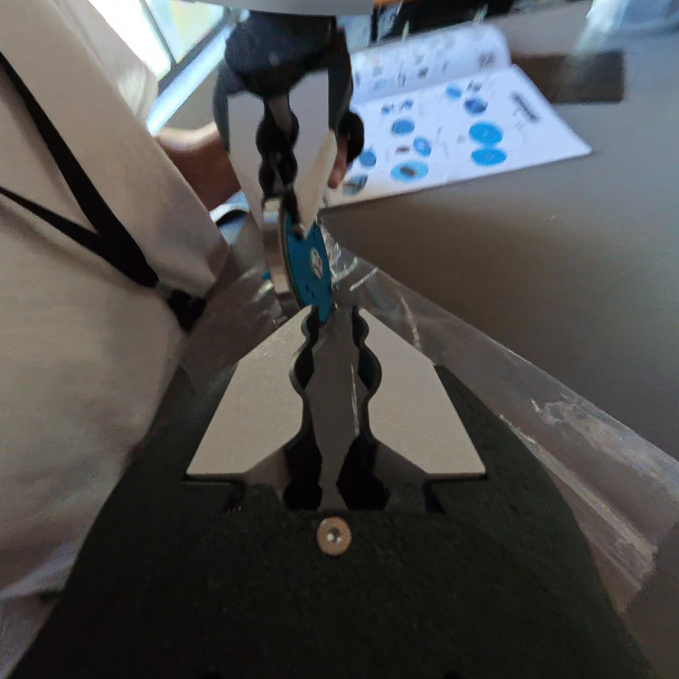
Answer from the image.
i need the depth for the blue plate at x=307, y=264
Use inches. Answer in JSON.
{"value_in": 7.2}

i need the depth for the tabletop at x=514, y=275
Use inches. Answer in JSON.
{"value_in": 8.6}

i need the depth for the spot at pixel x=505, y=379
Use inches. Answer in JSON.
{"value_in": 7.1}

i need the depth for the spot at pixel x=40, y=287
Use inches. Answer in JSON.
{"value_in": 6.2}

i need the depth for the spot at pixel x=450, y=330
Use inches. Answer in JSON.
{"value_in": 8.1}

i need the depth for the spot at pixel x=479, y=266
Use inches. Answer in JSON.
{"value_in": 9.0}

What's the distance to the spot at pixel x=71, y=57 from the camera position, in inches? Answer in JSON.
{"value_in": 7.6}

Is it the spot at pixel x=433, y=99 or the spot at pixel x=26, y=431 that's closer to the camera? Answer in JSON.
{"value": "spot at pixel x=26, y=431"}

